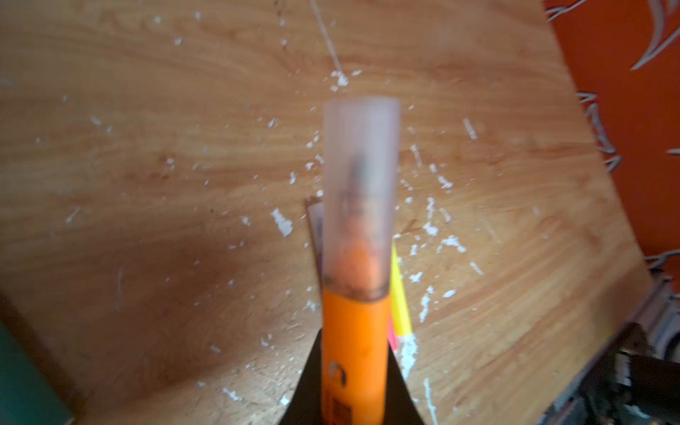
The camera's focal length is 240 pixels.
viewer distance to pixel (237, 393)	13.9 cm.
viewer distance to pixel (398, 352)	18.9 cm.
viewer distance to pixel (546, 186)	34.3 cm.
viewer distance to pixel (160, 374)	12.7 cm.
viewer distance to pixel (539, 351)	25.9 cm.
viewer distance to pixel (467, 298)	23.2 cm.
